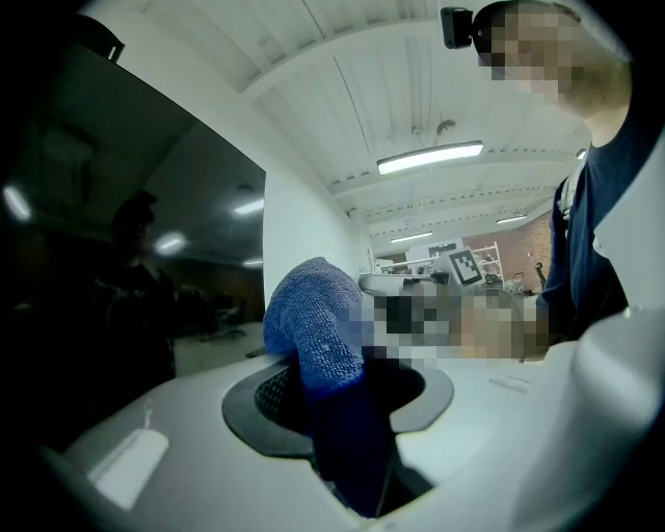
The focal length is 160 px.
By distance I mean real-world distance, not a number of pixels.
Point column 393, row 204 and point column 350, row 215 are 0.93 m apart.
The camera is separated from point column 294, row 309 by 0.09 m.
Seen from the camera, point column 401, row 123 lies at a depth of 1.23 m.
Along the camera's viewing axis, point column 350, row 215 is 3.16 m out.
The camera is separated from point column 393, row 204 by 3.04 m.
The actual distance between point column 294, row 309 and point column 401, row 123 is close to 2.01 m.
